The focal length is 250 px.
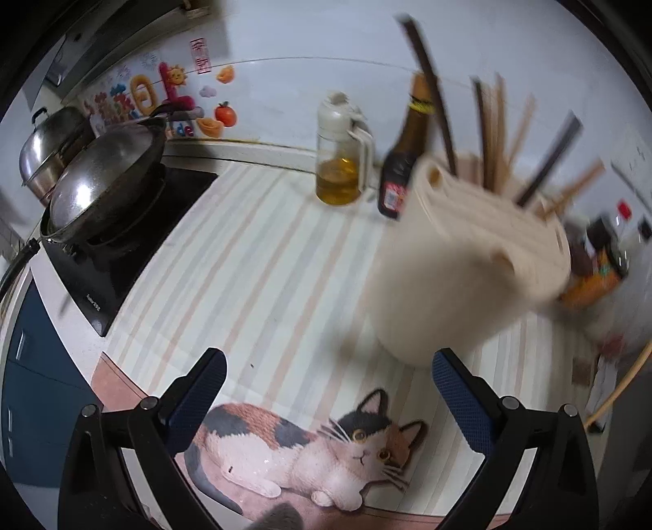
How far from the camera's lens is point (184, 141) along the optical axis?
1.612 ft

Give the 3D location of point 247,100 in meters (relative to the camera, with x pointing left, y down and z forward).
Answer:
(0.157, -0.337, 0.362)

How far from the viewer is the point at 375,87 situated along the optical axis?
0.282m

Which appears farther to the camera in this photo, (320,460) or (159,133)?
(159,133)

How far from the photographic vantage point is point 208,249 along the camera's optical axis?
370mm

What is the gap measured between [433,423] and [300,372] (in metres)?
0.176

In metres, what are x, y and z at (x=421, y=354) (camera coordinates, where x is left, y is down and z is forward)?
(-0.101, 0.085, 0.253)

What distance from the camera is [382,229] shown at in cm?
38.6

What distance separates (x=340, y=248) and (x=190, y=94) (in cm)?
47.8

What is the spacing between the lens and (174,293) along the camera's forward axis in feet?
1.090

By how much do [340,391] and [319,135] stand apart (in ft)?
1.125

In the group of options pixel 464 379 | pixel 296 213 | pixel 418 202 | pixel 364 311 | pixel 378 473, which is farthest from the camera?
pixel 296 213

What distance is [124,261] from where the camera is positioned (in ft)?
1.163

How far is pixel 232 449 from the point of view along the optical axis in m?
0.227

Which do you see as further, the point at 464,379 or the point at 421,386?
the point at 421,386

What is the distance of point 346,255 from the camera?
363mm

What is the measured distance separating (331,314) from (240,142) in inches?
16.67
